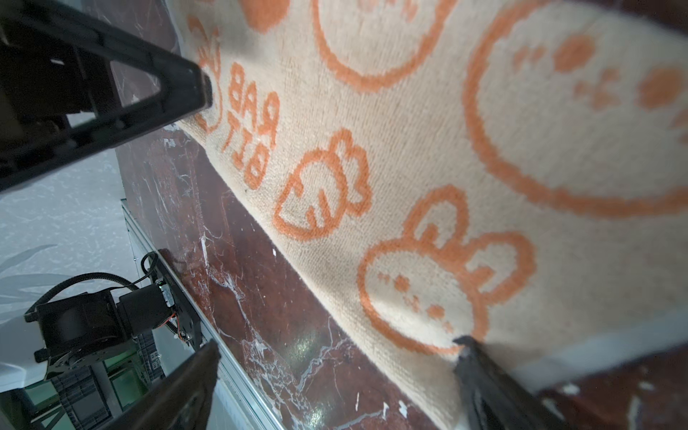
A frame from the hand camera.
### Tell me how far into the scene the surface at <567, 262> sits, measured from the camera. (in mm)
66 mm.

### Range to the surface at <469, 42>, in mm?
67 mm.

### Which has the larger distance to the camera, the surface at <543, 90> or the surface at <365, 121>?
The surface at <365, 121>.

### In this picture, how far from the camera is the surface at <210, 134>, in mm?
181 mm.

